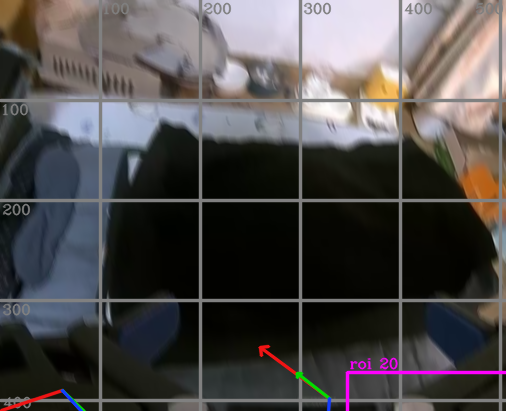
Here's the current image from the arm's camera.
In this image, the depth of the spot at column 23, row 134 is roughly 51.8 cm.
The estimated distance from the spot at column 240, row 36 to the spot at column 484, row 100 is 93.4 cm.
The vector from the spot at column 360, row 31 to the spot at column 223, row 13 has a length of 50.3 cm.
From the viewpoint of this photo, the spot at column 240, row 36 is 127.2 cm away.
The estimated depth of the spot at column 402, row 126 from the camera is 141.5 cm.
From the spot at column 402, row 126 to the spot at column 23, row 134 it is 131.7 cm.
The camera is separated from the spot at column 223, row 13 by 118.2 cm.
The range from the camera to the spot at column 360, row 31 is 126.5 cm.
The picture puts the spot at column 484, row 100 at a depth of 121.2 cm.
